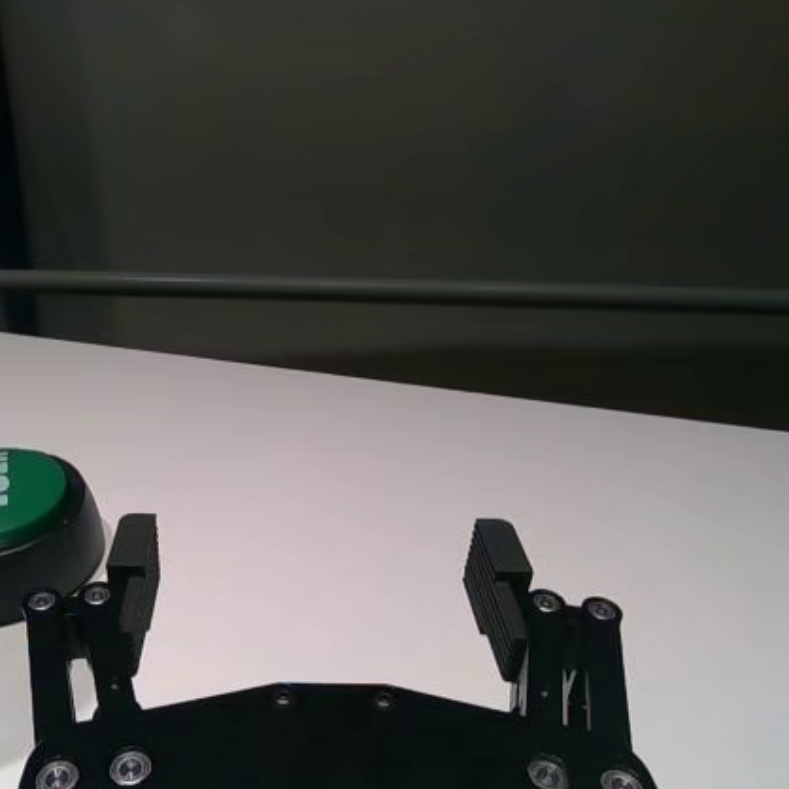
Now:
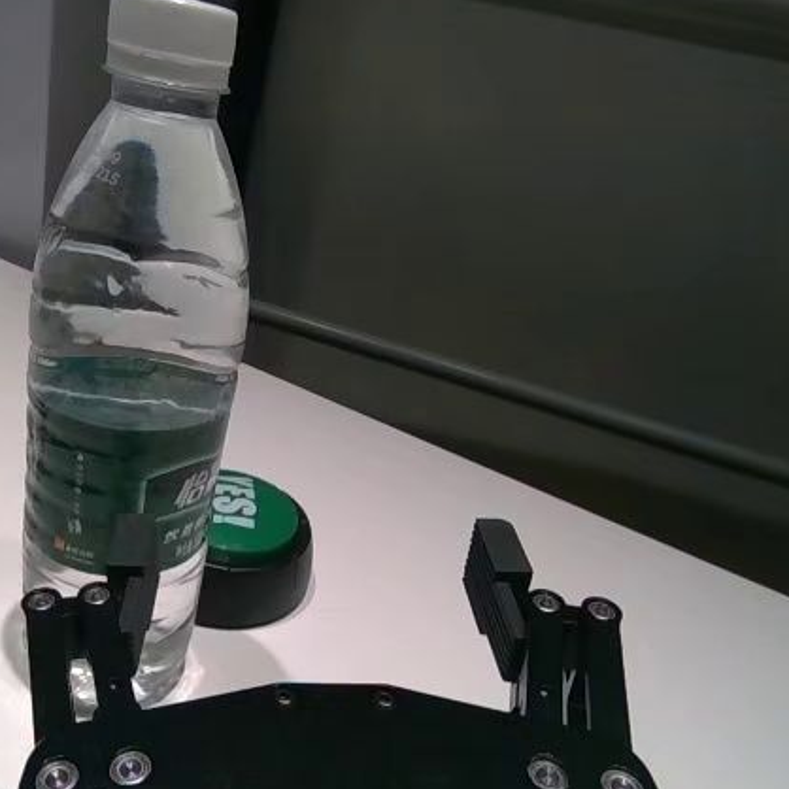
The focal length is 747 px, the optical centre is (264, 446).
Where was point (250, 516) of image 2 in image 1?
[2, 492]
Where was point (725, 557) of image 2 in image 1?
[588, 399]
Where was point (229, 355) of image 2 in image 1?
out of view
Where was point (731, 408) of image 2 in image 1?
[554, 255]
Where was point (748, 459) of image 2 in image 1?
[574, 298]
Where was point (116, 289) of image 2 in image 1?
out of view
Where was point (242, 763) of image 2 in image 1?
on the gripper
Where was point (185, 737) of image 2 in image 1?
on the gripper
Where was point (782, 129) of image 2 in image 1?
out of view
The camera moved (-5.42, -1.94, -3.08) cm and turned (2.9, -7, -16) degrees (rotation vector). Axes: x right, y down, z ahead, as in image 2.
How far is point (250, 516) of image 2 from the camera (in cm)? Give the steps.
Match in image 1: (2, 492)
Lens distortion: small
With the camera's turn undone = (2, 492) rotated by (-2.9, 7, 16) degrees = (92, 468)
Shift in x = 92 - 250 = -158 px
Pixels from centre = 92 - 264 = -172 px
Depth = (focal length * move right - pixels from centre * move ahead) / shift = (747 * (-5.42) - (-172) * (-3.08)) / (-158) = (-4048.74 - 529.76) / (-158) = -4578.5 / (-158) = 29.0 cm
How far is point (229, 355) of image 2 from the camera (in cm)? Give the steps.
Match in image 1: out of view, so can't triangulate
Depth by eye ≈ 19.1 cm
